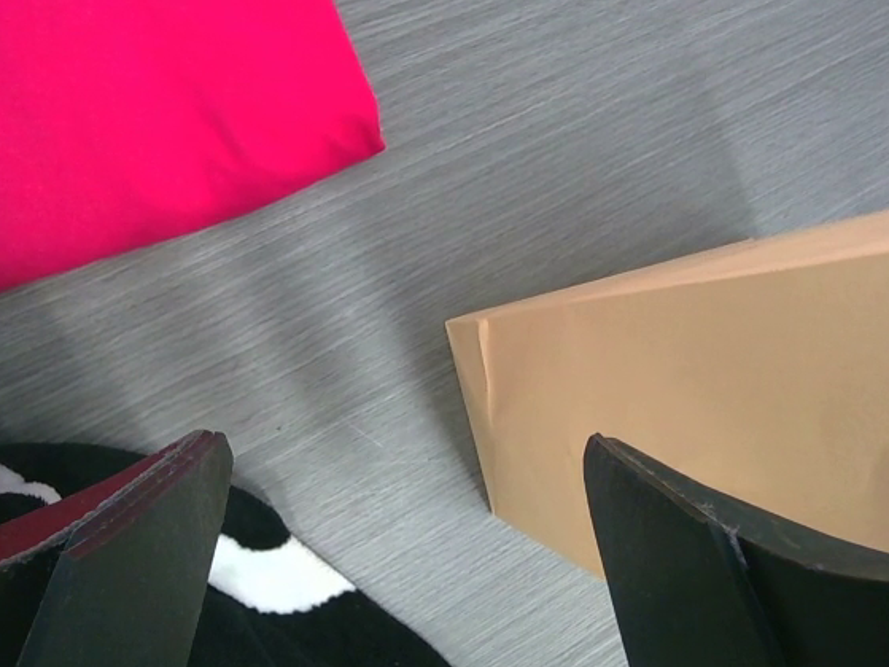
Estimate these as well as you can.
Operator: So how far away from us is the paper bag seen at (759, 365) in this picture in centimeters? A rough figure will do.
Robot: 13 cm
Operator: To grab the paper bag, do I steer left or right?
Robot: Right
